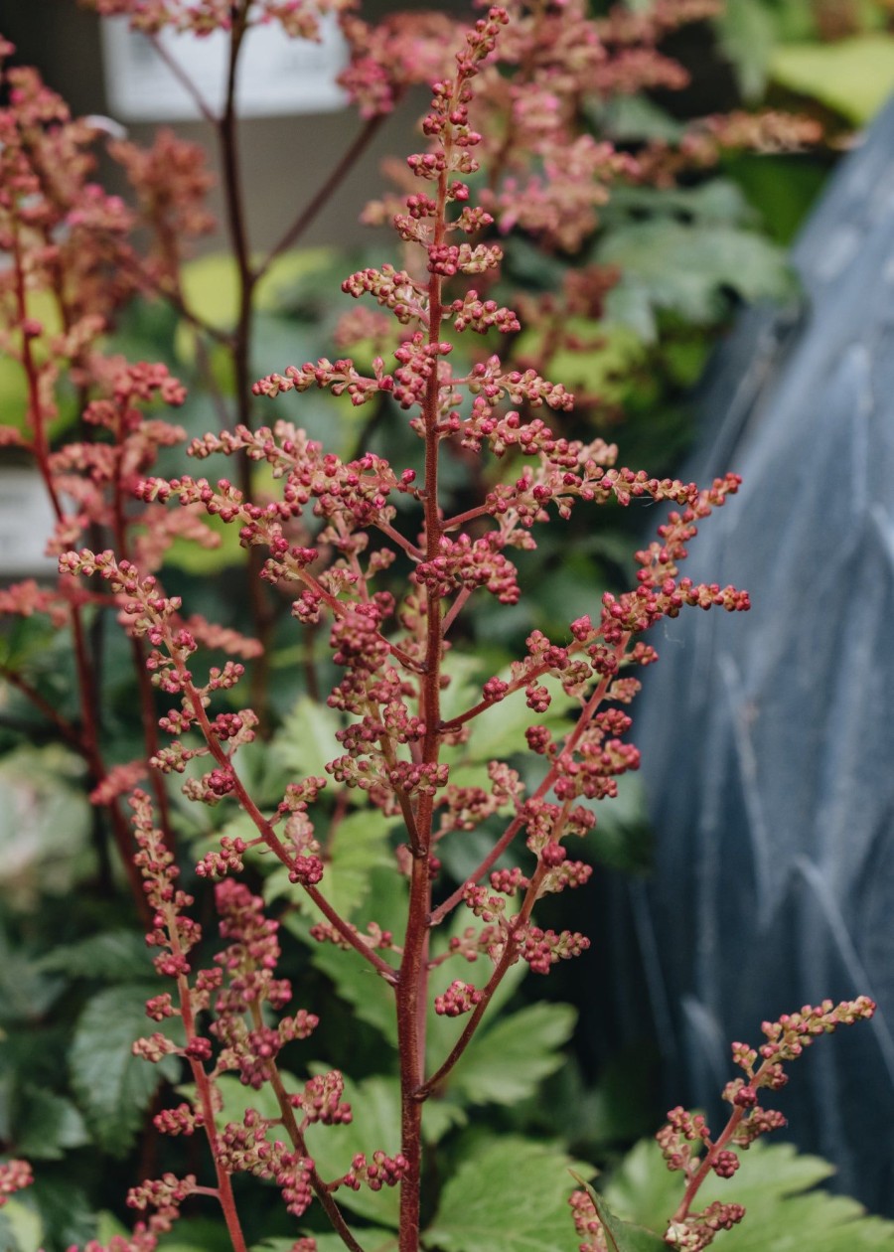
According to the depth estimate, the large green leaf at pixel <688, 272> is 58.3 cm from the camera.
